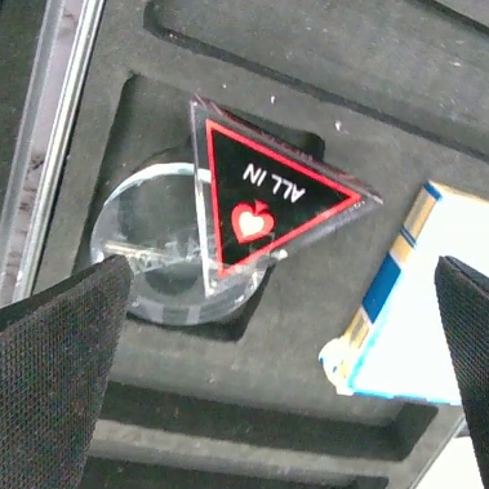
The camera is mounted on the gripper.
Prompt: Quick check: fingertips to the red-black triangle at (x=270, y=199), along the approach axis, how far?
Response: Approx. 2.8 centimetres.

